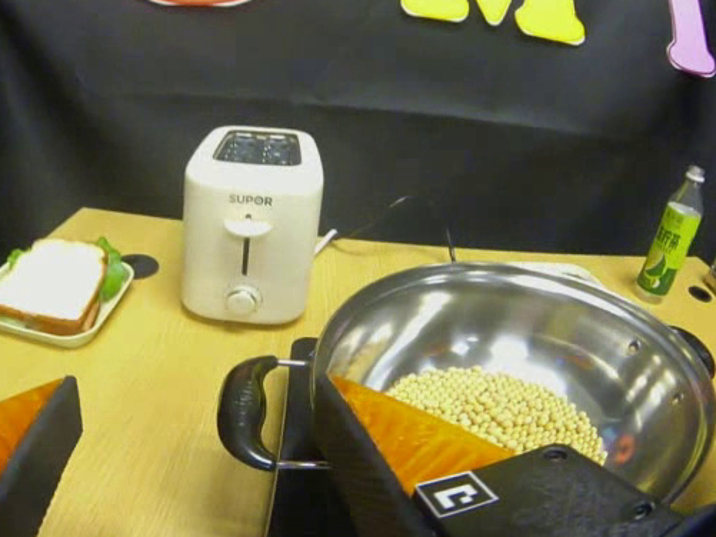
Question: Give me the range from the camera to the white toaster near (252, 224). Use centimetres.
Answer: 35.8 centimetres

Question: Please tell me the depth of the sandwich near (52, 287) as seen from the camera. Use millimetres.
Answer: 339 millimetres

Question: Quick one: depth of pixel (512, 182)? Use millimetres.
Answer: 749 millimetres

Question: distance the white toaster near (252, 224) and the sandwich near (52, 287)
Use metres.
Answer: 0.194 metres

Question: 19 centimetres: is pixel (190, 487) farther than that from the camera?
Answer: yes

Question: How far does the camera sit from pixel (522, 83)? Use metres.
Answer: 0.673 metres

